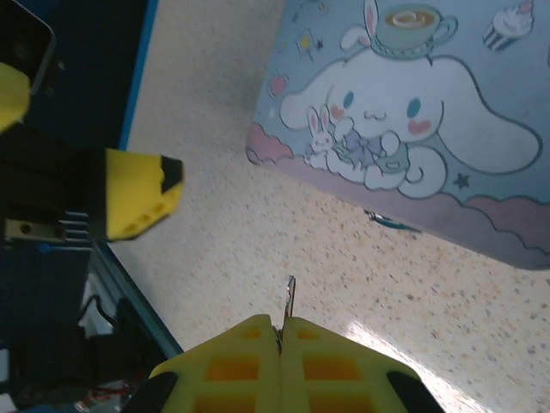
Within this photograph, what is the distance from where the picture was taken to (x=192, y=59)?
0.452 meters

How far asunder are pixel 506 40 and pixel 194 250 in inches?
13.71

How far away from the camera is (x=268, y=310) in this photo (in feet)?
0.971

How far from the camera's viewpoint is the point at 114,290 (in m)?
0.576

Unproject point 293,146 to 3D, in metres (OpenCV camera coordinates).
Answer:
(0.010, -0.035, 0.187)

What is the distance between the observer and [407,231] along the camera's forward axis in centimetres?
21.1

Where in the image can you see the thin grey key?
[290, 297]

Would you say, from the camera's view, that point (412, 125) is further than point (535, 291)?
No

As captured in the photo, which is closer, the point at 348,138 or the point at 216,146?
the point at 348,138

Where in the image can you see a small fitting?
(391, 222)

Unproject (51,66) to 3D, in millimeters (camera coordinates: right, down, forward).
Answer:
(-134, -85, 199)

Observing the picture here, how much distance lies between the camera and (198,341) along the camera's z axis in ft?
1.216

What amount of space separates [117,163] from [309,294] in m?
0.167

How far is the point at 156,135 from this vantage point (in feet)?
1.685

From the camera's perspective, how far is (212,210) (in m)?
0.377

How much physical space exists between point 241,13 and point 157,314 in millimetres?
389

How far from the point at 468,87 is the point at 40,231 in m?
0.225

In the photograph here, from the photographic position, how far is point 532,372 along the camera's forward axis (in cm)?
16.0

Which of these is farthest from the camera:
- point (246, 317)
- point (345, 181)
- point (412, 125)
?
point (246, 317)
